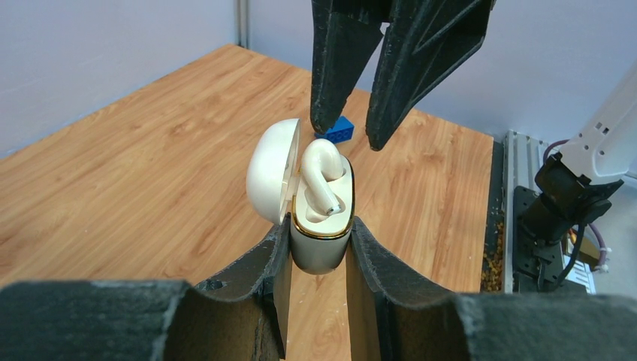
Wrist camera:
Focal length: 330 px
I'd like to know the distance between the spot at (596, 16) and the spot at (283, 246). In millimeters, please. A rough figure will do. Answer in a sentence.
The spot at (596, 16) and the spot at (283, 246) sit about 762 mm from each other.

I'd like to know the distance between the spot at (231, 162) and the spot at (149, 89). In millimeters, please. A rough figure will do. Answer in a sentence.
The spot at (231, 162) and the spot at (149, 89) sit about 279 mm from each other.

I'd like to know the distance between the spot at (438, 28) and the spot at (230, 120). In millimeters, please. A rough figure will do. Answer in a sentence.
The spot at (438, 28) and the spot at (230, 120) sit about 554 mm from each other.

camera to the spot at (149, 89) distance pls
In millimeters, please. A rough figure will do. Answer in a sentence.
Seen from the camera, the spot at (149, 89) lies at a depth of 660 mm.

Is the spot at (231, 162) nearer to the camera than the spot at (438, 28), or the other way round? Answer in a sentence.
In the comparison between the spot at (438, 28) and the spot at (231, 162), the closer to the camera is the spot at (438, 28).

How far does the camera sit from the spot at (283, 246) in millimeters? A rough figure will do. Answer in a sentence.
The distance from the camera to the spot at (283, 246) comes out to 104 mm.

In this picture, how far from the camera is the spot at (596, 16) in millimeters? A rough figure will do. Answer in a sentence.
The range from the camera to the spot at (596, 16) is 579 mm.

